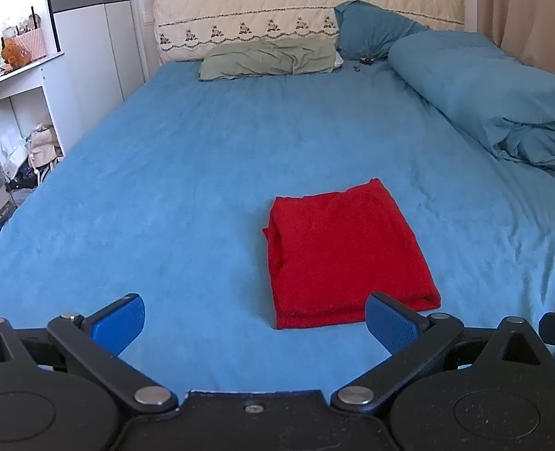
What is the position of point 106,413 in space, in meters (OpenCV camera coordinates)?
(-0.032, 0.037, 0.053)

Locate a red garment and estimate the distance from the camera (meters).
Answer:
(345,253), 0.489 meters

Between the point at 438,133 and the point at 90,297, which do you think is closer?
the point at 90,297

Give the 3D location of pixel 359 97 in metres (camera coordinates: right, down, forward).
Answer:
(0.291, -0.445, 1.117)

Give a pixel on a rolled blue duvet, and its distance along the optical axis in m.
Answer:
(503, 104), 0.696 m

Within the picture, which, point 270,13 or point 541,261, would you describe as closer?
point 541,261

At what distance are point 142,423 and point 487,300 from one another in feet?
1.646

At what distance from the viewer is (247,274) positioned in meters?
0.500

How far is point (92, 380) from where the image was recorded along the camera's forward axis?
6.6 centimetres

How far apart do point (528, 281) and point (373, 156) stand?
0.454 m

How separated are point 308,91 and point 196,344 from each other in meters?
1.044

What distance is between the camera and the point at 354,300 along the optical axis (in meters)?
0.427

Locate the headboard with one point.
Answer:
(305,0)

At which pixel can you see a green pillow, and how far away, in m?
[273,59], 1.408 m

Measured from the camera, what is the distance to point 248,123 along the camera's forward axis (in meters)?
0.972

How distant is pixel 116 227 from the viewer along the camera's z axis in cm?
60.2

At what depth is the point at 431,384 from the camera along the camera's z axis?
63mm

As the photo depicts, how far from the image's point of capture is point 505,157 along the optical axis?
0.720 metres

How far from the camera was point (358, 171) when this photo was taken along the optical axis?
2.350ft

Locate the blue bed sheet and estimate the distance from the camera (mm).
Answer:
(166,183), 721 mm

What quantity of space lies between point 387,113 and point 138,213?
769mm

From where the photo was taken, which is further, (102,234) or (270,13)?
(270,13)
